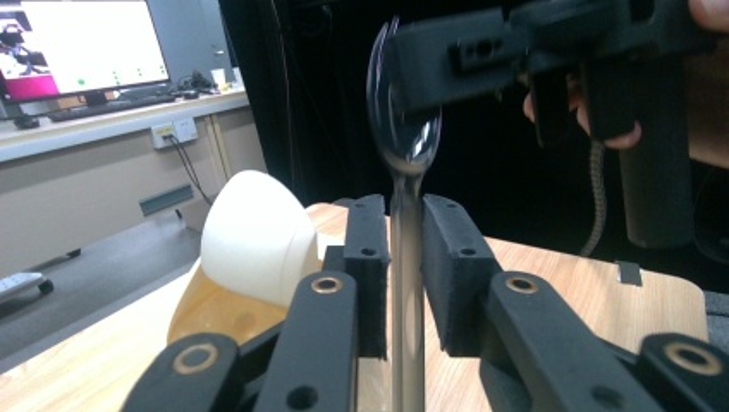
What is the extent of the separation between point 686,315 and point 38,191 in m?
1.555

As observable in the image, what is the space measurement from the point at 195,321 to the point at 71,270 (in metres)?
2.004

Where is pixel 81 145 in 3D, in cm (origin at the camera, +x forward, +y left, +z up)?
(120.4, 91.8, 19.7)

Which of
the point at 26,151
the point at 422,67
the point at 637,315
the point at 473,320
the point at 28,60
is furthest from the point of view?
the point at 28,60

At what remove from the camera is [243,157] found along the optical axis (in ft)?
5.473

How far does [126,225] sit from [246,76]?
70.8 centimetres

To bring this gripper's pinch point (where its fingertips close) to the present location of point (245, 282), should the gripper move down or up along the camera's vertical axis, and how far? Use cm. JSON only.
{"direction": "down", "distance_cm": 3.4}

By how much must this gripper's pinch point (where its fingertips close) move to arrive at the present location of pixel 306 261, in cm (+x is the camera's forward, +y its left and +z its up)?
(7.4, 3.9, -2.2)

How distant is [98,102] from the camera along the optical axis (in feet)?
4.996

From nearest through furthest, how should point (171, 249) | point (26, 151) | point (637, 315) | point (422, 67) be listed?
point (422, 67)
point (637, 315)
point (26, 151)
point (171, 249)

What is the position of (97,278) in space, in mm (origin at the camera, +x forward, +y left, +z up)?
(1654, 1191, -331)

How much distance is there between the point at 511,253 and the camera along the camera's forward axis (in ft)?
1.691

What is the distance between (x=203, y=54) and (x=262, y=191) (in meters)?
3.952

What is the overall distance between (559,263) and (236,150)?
1.446 meters

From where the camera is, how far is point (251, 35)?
131.7cm

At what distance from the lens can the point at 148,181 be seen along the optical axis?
1388 millimetres

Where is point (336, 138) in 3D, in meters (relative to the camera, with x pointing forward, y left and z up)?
(1.531, 0.110, 0.276)

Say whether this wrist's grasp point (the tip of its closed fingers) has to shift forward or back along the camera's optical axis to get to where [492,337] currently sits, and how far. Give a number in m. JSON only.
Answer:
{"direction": "back", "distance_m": 0.041}

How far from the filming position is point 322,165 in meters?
1.581

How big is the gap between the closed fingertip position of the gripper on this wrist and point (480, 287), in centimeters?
4.0

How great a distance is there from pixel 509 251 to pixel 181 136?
133.5 centimetres

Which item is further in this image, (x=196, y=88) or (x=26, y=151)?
(x=196, y=88)

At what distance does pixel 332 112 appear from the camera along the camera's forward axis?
1487mm

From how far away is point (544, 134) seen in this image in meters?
0.182

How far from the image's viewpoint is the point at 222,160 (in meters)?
1.599

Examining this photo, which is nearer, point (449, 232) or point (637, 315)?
point (449, 232)

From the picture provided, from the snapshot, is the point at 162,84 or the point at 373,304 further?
the point at 162,84
